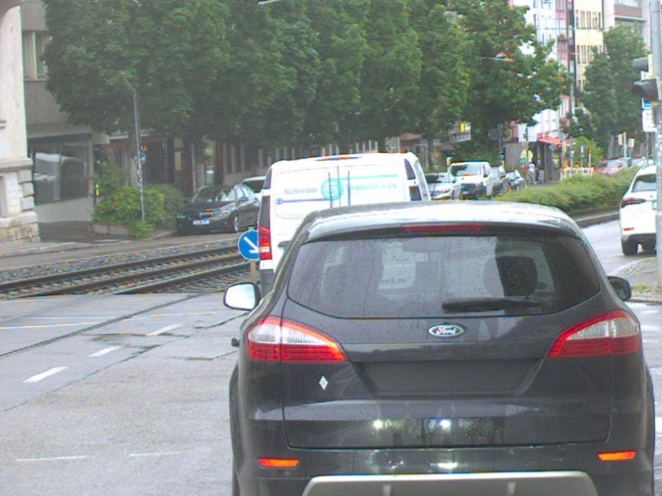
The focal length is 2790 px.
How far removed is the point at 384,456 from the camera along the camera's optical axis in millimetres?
10794

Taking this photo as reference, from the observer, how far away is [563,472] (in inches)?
429

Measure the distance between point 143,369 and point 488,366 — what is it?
15.0m

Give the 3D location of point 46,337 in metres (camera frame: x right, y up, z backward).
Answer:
(-3.16, -0.99, -31.23)

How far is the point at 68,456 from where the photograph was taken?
56.8ft

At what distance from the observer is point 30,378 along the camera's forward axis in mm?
25061

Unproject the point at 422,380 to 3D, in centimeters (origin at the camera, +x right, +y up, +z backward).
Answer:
(36, -51, -1085)

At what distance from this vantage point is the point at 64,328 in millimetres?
32451

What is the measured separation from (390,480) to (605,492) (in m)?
0.86

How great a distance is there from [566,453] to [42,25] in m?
64.6

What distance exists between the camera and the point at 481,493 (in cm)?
1079

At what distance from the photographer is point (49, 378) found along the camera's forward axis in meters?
25.0

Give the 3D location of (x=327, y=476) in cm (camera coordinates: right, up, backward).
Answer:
(-1, -88, -1088)

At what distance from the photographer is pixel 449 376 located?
426 inches

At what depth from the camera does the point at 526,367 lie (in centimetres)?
1080

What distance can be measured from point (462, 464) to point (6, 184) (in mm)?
61350
